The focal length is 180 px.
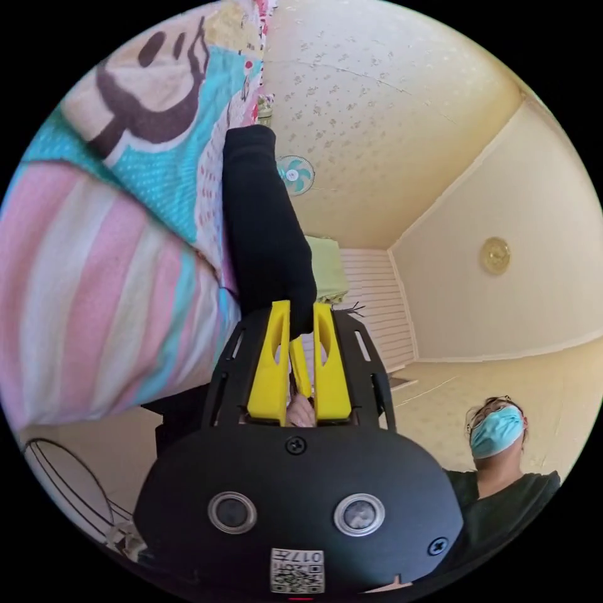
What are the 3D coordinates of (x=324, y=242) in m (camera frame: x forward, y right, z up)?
(2.675, 0.329, 1.016)

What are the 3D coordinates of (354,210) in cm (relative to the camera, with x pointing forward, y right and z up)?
(217.9, 70.5, 133.3)

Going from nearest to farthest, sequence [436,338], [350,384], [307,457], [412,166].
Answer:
[307,457] → [350,384] → [412,166] → [436,338]

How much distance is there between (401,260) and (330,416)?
3511 millimetres

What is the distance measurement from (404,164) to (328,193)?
976 millimetres

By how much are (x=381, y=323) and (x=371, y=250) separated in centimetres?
143.9

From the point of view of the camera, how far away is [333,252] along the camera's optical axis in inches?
105.58

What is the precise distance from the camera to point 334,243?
9.068 ft

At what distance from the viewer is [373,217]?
91.77 inches

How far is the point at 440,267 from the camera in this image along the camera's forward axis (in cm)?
207.4

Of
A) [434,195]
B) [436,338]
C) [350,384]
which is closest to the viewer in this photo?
[350,384]

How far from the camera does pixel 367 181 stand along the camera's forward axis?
167.9 cm

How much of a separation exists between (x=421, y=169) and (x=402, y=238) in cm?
147.8

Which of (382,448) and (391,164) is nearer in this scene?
(382,448)

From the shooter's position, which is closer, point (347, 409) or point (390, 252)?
point (347, 409)

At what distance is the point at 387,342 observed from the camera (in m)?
2.676

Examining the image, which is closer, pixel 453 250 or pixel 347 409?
pixel 347 409

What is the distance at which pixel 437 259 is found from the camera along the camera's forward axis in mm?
2112

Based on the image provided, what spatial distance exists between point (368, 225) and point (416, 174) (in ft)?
3.613

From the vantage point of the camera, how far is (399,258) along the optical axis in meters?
2.983

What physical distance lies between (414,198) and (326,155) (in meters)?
1.428

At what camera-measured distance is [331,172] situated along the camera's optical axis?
155.7cm

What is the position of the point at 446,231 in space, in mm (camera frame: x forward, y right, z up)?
(1835, 1991, 1049)
